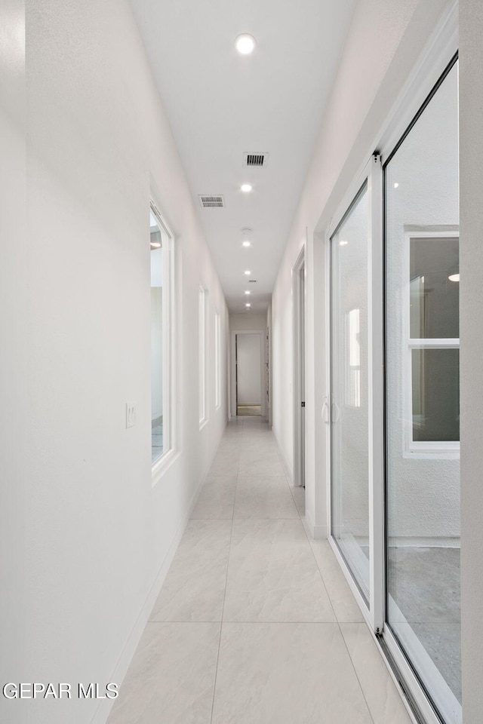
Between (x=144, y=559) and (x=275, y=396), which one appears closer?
(x=144, y=559)

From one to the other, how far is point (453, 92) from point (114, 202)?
124 centimetres

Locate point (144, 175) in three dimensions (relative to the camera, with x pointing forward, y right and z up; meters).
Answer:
(2.11, -0.50, 0.97)

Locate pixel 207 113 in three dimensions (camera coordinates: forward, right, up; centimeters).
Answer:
(260, -21, 158)

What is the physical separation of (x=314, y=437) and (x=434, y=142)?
2.14 meters

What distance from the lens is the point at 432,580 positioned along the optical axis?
142 centimetres

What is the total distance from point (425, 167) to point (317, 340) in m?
1.70

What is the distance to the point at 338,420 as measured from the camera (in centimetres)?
276

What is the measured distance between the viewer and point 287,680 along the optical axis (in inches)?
64.4

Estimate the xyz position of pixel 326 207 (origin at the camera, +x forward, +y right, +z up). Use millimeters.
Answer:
(2648, 551, 1007)

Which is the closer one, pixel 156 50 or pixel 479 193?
pixel 479 193

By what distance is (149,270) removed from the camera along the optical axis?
7.19 ft

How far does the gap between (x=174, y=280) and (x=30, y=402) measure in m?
2.43

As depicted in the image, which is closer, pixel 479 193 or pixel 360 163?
pixel 479 193

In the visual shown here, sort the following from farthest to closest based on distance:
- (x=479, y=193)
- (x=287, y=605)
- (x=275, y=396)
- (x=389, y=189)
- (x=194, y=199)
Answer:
1. (x=275, y=396)
2. (x=194, y=199)
3. (x=287, y=605)
4. (x=389, y=189)
5. (x=479, y=193)

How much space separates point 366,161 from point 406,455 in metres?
1.41

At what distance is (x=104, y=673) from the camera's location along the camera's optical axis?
4.79 ft

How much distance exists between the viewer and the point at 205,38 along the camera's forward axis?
2.00 m

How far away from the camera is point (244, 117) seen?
2629mm

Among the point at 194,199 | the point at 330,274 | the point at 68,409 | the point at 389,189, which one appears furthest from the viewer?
the point at 194,199

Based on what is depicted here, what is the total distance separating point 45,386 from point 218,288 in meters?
6.05

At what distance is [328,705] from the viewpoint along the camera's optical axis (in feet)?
4.97

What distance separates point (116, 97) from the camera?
1.66m
